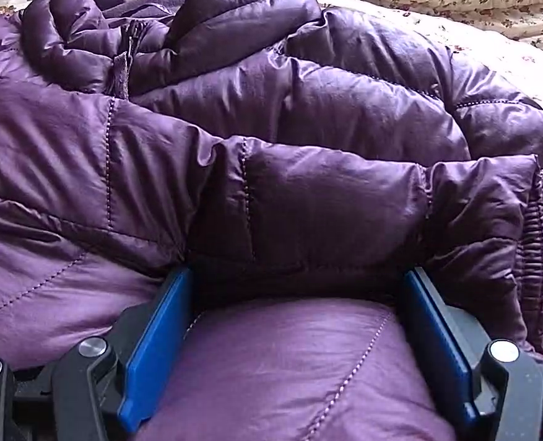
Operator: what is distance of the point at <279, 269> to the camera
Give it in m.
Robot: That's 0.109 m.
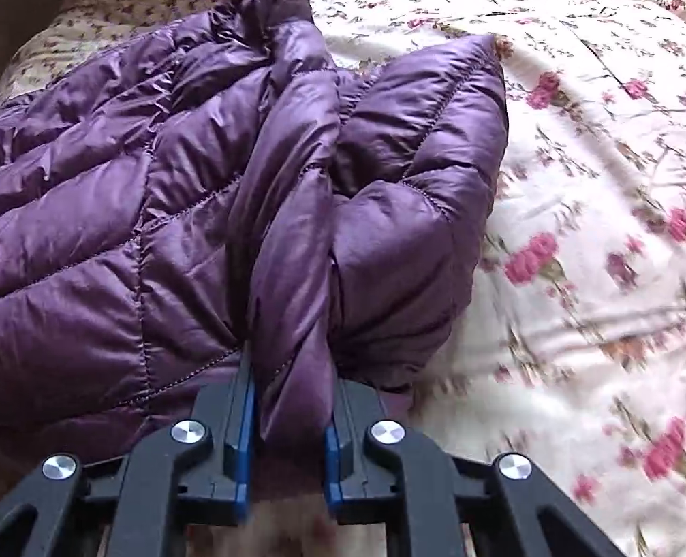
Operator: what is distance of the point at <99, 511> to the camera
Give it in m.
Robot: That's 0.060 m.
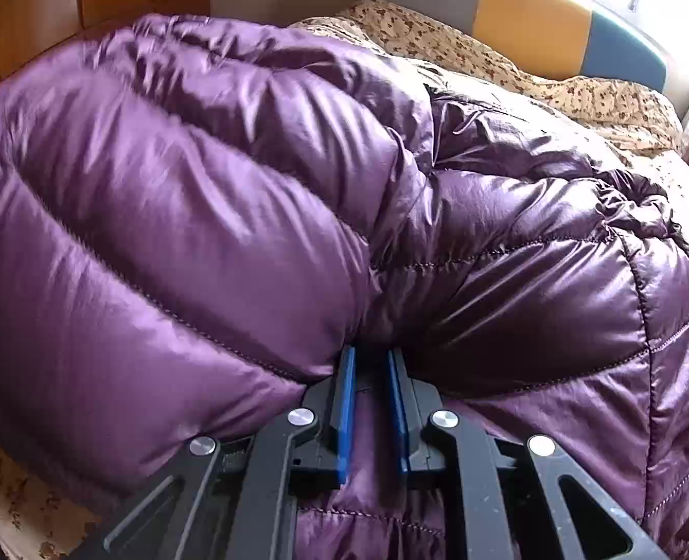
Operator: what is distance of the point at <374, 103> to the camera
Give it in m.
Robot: That's 0.120 m.
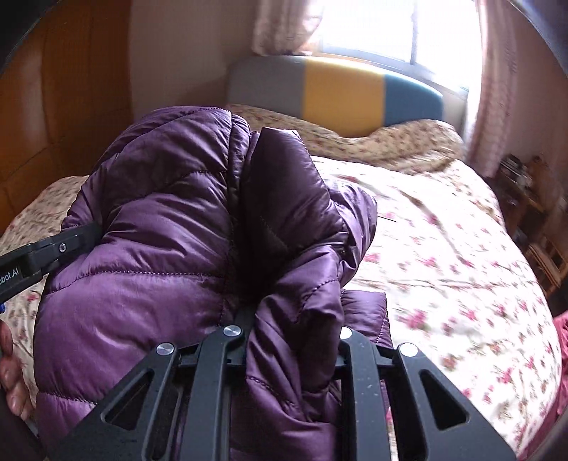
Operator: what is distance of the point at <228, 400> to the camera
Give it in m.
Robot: That's 0.049 m.
